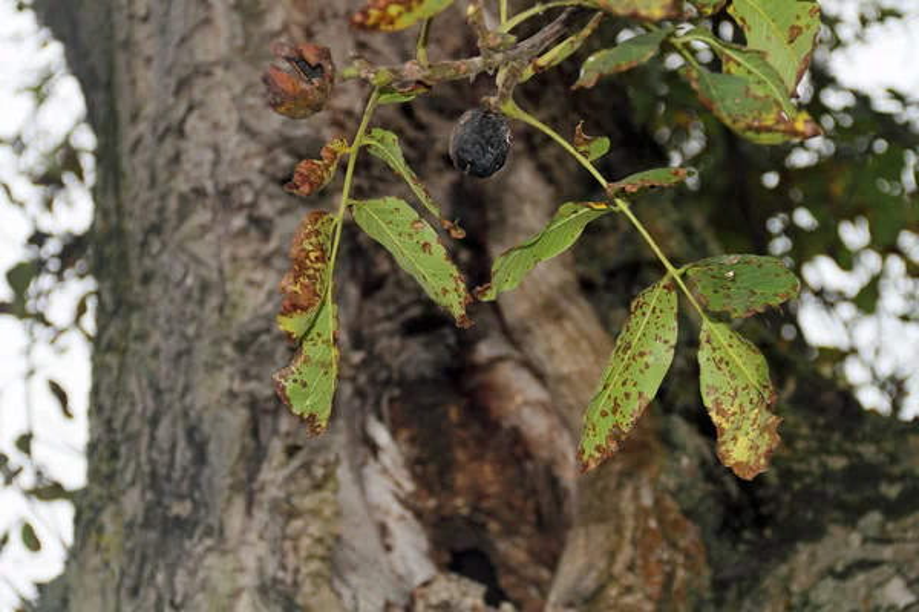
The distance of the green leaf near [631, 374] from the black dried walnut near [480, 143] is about 0.159 m.
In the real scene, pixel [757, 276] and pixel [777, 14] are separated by 0.153 m, point to point.
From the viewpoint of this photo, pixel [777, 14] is 0.793 m away.
